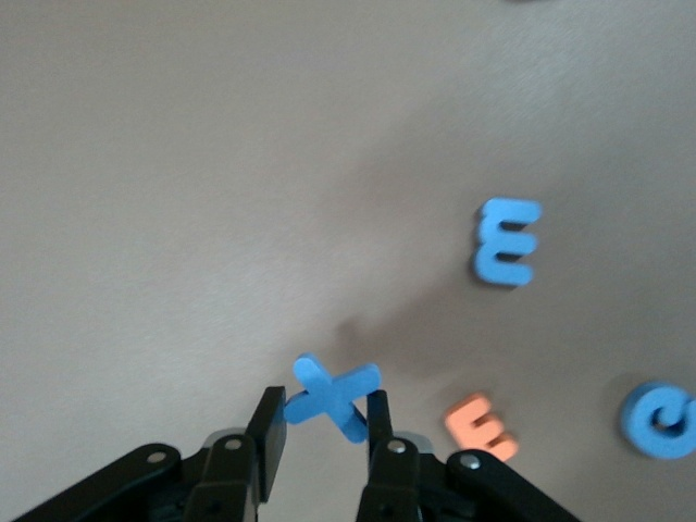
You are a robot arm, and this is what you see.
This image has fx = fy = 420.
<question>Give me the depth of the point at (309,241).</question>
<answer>Roughly 20.0 centimeters.</answer>
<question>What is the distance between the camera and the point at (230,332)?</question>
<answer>Roughly 20.5 centimeters.</answer>
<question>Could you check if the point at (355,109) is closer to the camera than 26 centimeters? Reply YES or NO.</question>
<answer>YES.</answer>
